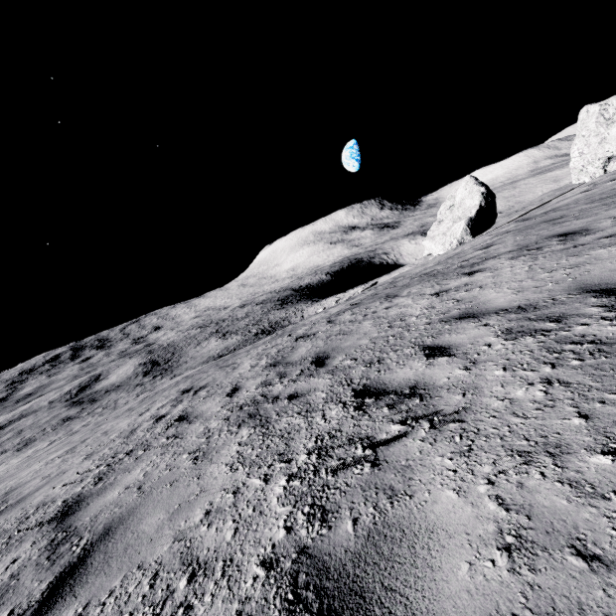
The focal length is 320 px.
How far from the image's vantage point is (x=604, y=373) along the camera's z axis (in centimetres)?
223

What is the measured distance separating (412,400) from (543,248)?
5440 mm

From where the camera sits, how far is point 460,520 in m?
1.61

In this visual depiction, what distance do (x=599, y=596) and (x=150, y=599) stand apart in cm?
236

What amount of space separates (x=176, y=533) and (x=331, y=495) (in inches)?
54.4

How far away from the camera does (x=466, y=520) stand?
1.60 metres

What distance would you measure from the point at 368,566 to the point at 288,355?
600cm

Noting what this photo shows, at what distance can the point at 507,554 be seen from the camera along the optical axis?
136 centimetres

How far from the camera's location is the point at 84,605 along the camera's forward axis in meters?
2.19

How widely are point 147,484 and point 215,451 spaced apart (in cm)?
84

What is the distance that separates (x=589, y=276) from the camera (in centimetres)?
406

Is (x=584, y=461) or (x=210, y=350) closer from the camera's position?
(x=584, y=461)

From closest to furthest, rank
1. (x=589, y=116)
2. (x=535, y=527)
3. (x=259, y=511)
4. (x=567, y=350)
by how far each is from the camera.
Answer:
(x=535, y=527) < (x=259, y=511) < (x=567, y=350) < (x=589, y=116)

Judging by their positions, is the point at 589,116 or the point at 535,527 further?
the point at 589,116

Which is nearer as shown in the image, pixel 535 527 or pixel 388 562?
pixel 535 527

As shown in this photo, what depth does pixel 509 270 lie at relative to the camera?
19.5ft

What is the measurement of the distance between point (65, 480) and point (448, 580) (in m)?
6.39

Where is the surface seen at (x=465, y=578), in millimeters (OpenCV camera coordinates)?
(674, 1161, 1341)

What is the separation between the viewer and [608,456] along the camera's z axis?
1607 mm

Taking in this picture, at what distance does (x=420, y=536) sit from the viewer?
1619 mm

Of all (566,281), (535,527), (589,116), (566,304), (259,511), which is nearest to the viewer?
(535,527)

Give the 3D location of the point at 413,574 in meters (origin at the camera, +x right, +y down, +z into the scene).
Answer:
(0.49, 1.23, 1.45)

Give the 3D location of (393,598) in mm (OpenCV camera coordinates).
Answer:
(380, 1287, 1387)
